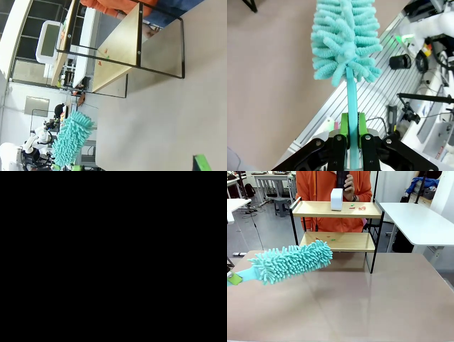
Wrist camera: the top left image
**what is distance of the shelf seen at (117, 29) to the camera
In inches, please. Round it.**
26

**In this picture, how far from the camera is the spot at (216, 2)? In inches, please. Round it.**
18

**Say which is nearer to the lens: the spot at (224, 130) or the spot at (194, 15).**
spot at (224, 130)

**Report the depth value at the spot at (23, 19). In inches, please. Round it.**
197

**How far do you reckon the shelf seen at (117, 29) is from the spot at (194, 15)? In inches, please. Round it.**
10

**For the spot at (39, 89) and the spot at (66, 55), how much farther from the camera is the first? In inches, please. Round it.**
199

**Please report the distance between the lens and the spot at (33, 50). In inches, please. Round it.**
210

